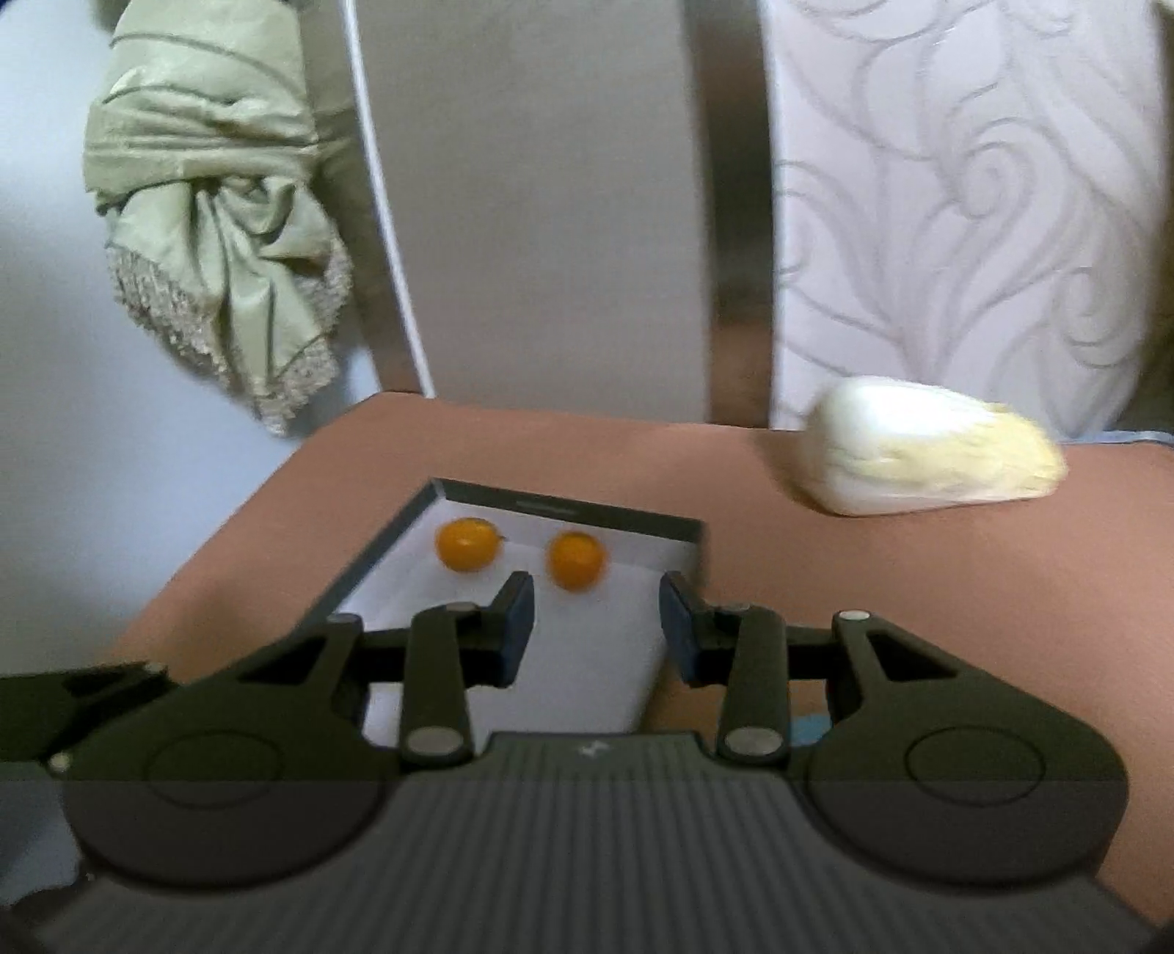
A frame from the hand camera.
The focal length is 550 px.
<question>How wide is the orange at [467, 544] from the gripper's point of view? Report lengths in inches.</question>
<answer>Roughly 1.5 inches.</answer>
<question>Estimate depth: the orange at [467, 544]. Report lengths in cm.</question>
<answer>Roughly 30.1 centimeters.</answer>
